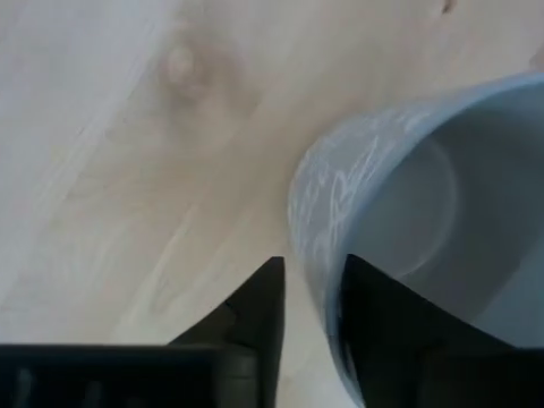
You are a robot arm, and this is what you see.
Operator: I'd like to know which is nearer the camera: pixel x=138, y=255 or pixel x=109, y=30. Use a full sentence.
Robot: Of pixel x=138, y=255 and pixel x=109, y=30, the lower depth value goes to pixel x=109, y=30.
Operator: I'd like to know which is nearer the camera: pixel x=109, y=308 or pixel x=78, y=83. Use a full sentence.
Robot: Of pixel x=109, y=308 and pixel x=78, y=83, the lower depth value goes to pixel x=78, y=83.
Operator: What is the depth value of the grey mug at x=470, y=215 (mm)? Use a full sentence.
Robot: Judging by eye, the grey mug at x=470, y=215 is 163 millimeters from the camera.
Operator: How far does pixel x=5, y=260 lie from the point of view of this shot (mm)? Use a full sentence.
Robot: The distance between the camera and pixel x=5, y=260 comes out to 158 millimeters.
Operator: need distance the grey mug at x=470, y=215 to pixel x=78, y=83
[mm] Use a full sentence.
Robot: The distance from the grey mug at x=470, y=215 to pixel x=78, y=83 is 176 millimeters.
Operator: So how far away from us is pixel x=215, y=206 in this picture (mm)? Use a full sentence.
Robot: The camera sees pixel x=215, y=206 at a depth of 168 millimeters.
